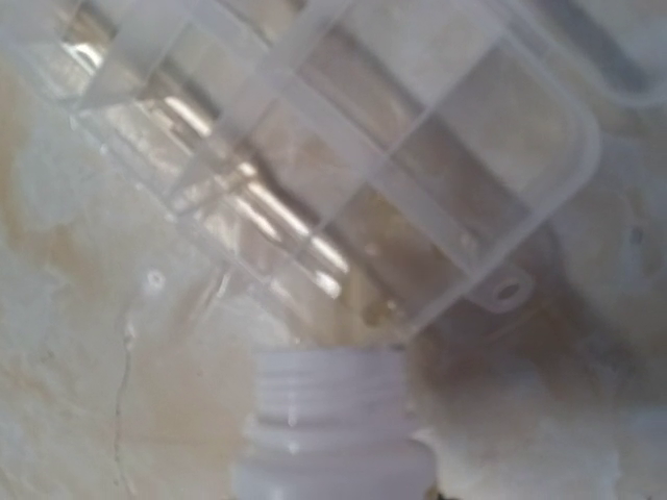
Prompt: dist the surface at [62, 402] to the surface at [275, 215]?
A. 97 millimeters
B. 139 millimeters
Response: A

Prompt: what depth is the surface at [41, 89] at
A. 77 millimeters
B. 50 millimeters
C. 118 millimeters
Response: C

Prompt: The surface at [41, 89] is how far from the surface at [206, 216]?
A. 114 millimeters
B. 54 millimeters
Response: B

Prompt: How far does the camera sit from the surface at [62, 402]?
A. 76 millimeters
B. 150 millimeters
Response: B

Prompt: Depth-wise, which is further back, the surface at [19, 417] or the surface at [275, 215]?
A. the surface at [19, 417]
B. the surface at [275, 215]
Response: A

